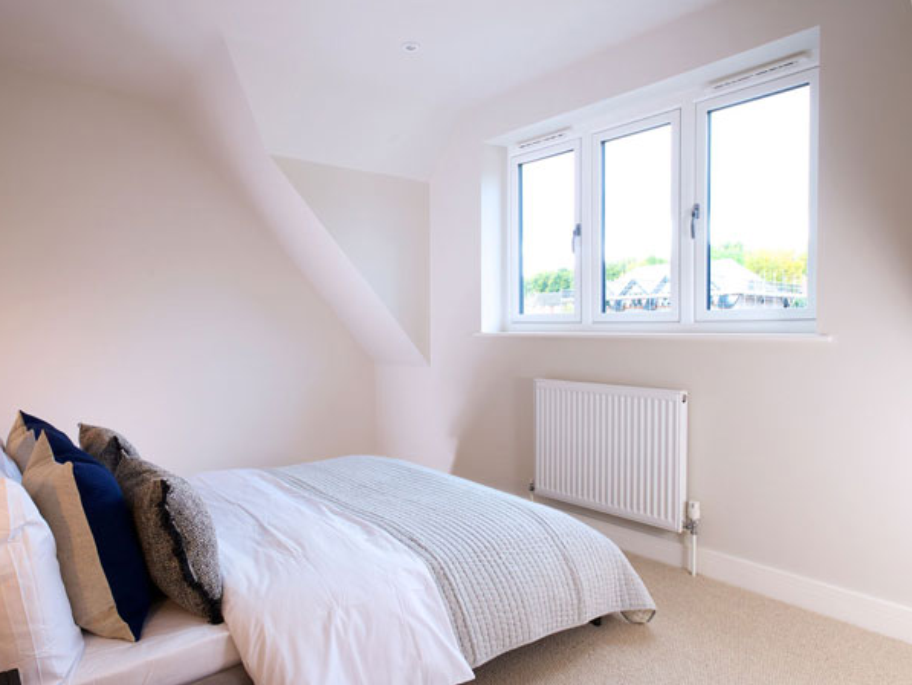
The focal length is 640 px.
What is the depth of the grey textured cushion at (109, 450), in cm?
202.3
